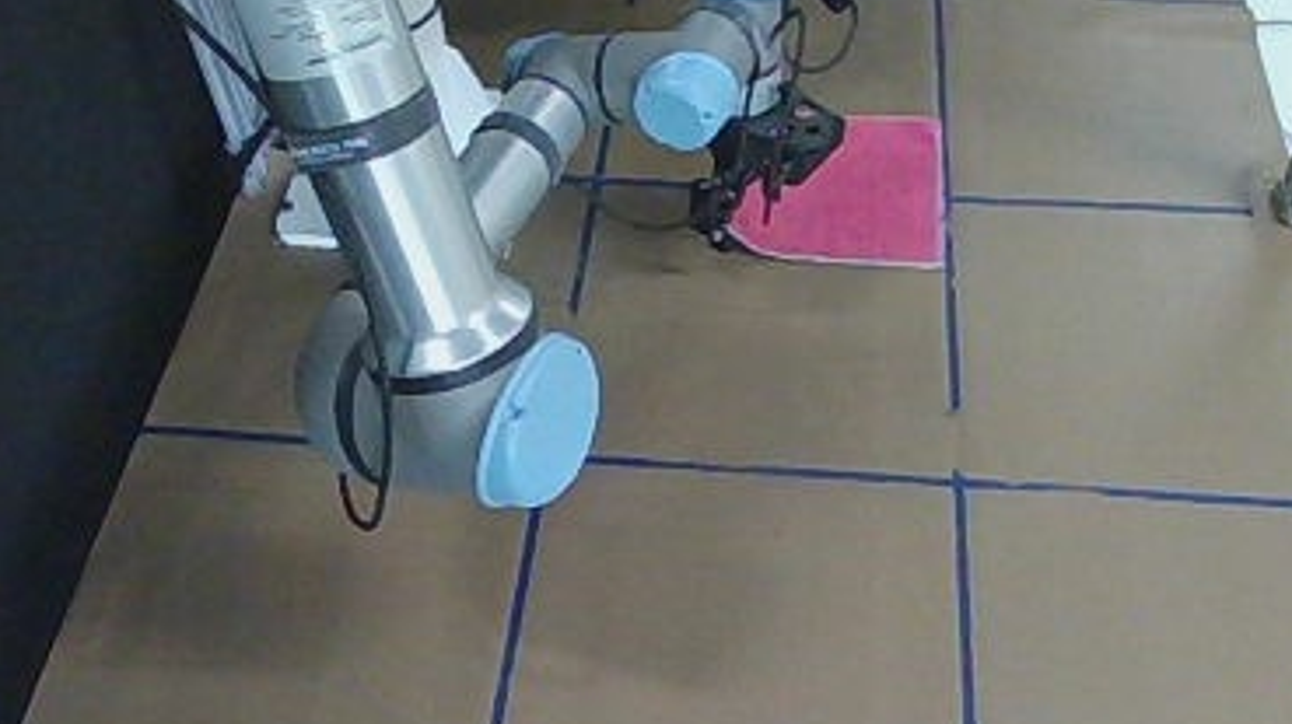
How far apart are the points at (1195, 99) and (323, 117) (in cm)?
120.9
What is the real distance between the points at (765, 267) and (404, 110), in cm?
72.0
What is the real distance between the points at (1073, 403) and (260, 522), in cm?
80.0
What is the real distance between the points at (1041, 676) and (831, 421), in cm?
32.9
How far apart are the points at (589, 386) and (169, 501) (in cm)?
56.3
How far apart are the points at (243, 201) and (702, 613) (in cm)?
74.7
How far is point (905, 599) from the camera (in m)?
1.162
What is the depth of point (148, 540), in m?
1.194
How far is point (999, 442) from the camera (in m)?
1.265
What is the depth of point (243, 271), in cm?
139.1
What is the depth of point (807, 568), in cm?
118.0
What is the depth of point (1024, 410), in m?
1.287
